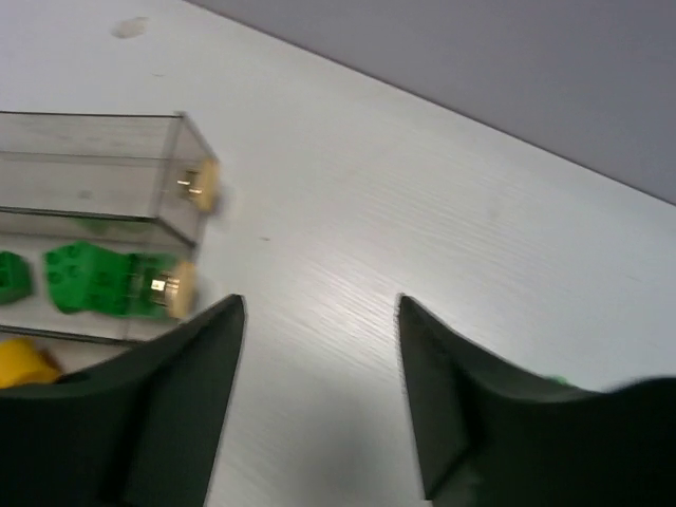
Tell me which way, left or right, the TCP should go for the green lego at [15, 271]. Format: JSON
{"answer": "left"}
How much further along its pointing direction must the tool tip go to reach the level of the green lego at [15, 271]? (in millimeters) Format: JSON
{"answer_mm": 107}
